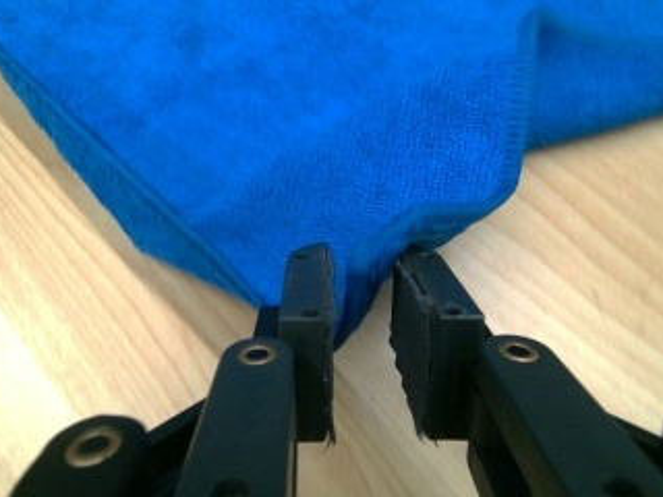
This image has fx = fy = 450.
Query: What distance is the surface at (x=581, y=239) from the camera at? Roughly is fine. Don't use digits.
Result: Six inches
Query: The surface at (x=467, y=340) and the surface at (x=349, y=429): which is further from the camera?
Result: The surface at (x=349, y=429)
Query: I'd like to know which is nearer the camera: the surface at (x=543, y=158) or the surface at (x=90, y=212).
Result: The surface at (x=90, y=212)
